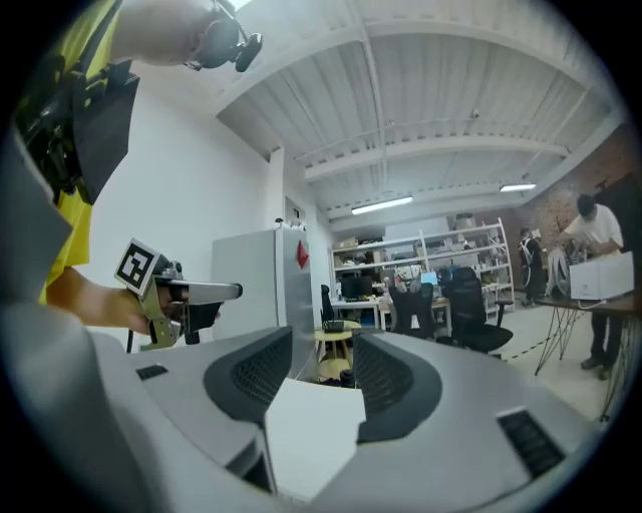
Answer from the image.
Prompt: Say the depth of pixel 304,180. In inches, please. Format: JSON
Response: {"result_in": 87.0}

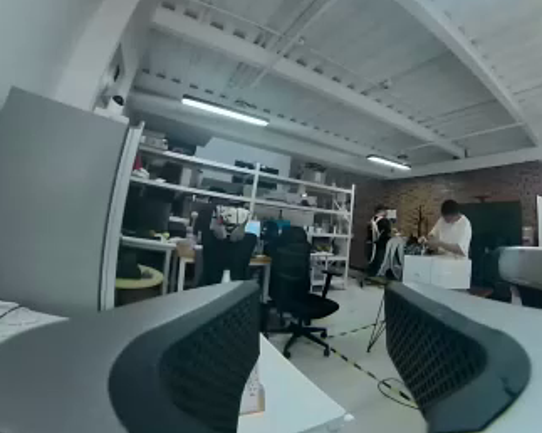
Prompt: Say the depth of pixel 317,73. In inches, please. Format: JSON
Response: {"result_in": 100.2}

